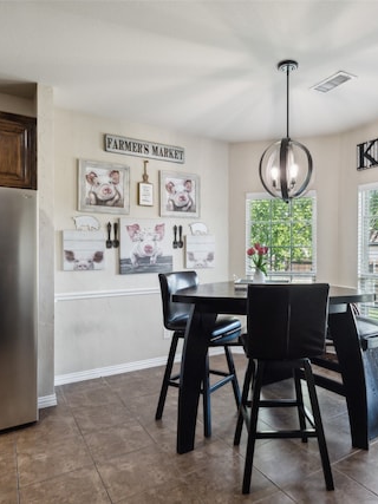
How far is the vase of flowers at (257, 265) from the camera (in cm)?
279.1
